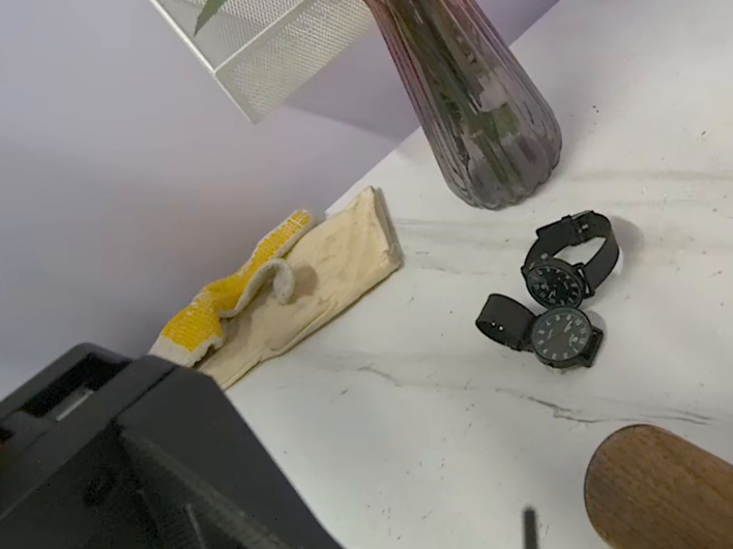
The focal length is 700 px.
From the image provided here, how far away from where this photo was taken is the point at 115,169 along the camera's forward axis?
2.224 feet

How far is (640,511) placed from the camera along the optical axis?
0.829 ft

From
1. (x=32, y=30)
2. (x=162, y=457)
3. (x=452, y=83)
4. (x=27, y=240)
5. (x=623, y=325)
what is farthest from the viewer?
(x=27, y=240)

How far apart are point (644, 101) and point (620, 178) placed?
0.271ft

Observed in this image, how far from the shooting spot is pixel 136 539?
0.17 meters

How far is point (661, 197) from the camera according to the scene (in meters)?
0.46

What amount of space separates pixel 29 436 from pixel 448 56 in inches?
15.97

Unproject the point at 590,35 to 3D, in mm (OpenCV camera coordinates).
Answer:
(221, -217, 650)

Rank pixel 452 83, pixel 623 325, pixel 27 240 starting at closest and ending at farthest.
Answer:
pixel 623 325 < pixel 452 83 < pixel 27 240

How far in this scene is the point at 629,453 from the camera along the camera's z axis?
266 millimetres

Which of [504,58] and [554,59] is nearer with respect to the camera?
[504,58]

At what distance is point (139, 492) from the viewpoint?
0.17 metres

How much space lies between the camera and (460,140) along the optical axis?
535mm

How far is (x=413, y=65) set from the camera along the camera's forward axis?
50.8 cm

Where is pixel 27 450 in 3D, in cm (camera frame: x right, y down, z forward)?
(-6.2, 3.2, 15.1)

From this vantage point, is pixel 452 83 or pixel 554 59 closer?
pixel 452 83

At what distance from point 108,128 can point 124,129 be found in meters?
0.01

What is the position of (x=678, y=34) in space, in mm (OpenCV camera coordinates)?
(276, -198, 571)

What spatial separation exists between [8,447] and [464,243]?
439 millimetres

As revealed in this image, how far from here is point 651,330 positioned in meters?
0.40

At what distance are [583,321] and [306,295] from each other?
0.28m

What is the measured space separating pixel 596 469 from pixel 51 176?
1.787ft
